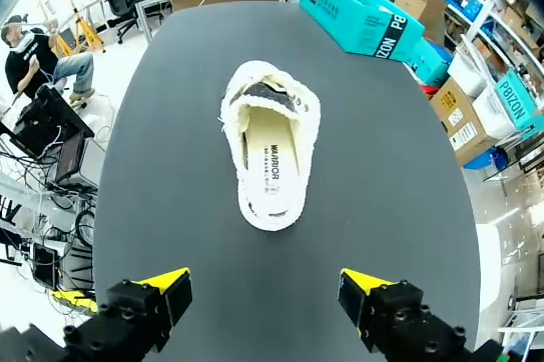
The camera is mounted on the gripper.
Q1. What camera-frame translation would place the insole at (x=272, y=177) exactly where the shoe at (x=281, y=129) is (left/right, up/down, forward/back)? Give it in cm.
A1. Right 1.2 centimetres / up 6.3 centimetres / forward 1.2 centimetres

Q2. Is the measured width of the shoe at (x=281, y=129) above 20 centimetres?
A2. No

